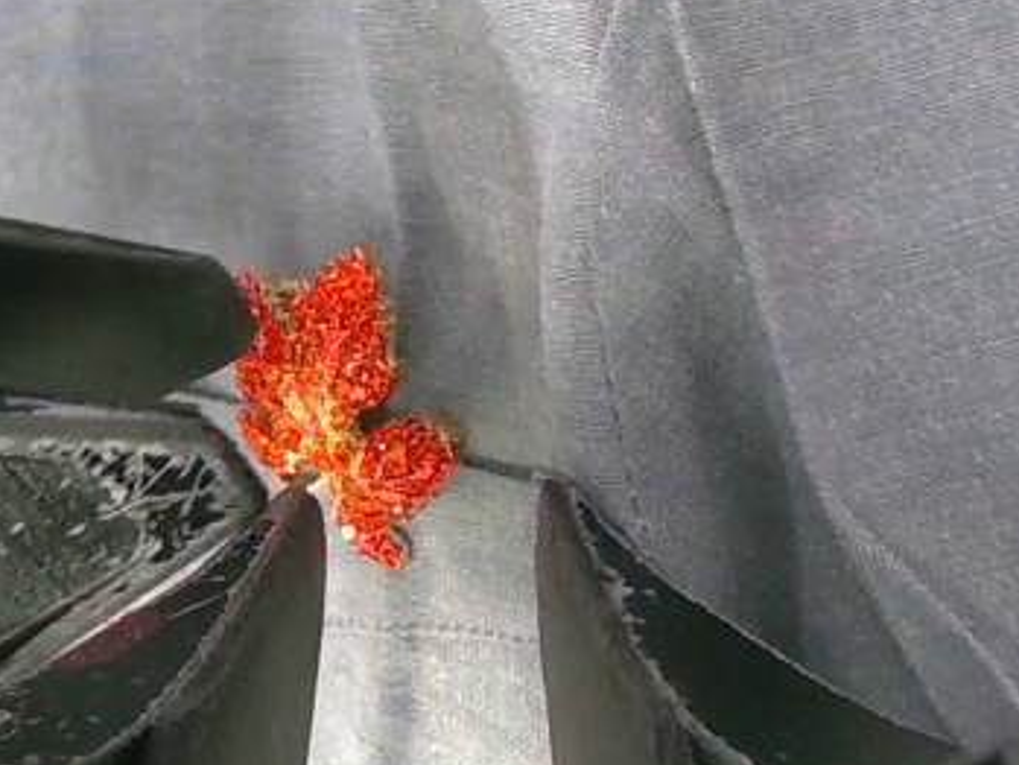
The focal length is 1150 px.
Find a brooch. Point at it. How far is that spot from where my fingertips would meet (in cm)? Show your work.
Where the fingertips would meet: pixel (429, 501), depth ≈ 14.9 cm
Brooch: pixel (328, 398), depth ≈ 15.8 cm
Ahead = object depth - fingertip depth = 15.8 - 14.9 = 0.9 cm
Right of the fingertips ≈ -1.4 cm
Down from the fingertips ≈ -1.3 cm
Distance = √(ahead² + right² + down²) = √(0.9² + (-1.4)² + (-1.3)²) = 2.1 cm
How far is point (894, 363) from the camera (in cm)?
10.0
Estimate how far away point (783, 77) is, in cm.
10.0
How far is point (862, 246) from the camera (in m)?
0.099
